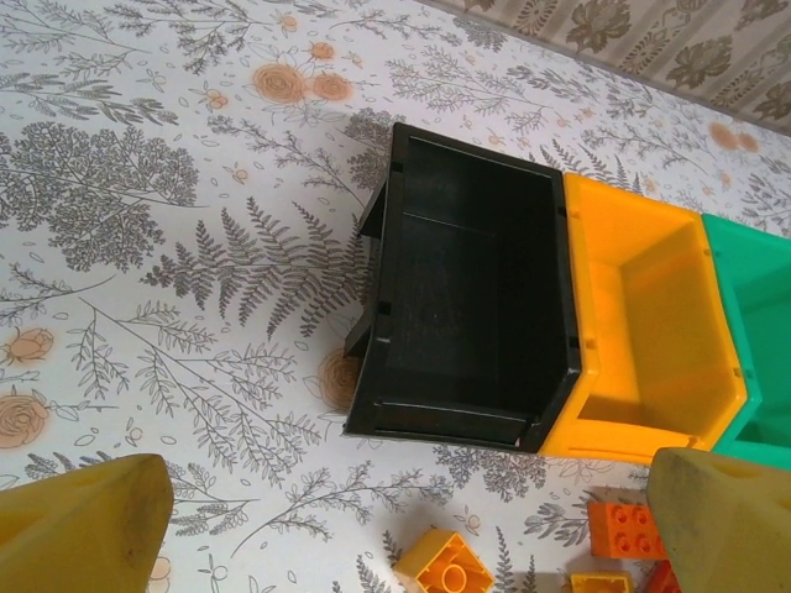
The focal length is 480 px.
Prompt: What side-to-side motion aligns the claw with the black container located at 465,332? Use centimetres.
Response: Around 4.4 centimetres right.

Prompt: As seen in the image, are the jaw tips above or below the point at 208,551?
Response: The jaw tips appear above the point at 208,551 in the image.

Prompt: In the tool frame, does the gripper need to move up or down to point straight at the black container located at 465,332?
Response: Move down.

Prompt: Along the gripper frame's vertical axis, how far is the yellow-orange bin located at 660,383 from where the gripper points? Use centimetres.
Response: It's 13.8 centimetres down.

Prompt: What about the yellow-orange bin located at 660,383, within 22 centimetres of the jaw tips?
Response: no

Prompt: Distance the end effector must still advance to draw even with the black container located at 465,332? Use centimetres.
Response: Something like 22.5 centimetres.

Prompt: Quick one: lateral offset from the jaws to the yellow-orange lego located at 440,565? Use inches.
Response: From here, 0.7 inches right.

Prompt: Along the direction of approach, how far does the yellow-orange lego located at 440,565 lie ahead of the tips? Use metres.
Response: Something like 0.090 metres.

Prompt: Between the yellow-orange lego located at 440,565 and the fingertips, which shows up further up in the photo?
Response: In the photo, the fingertips appear further up.

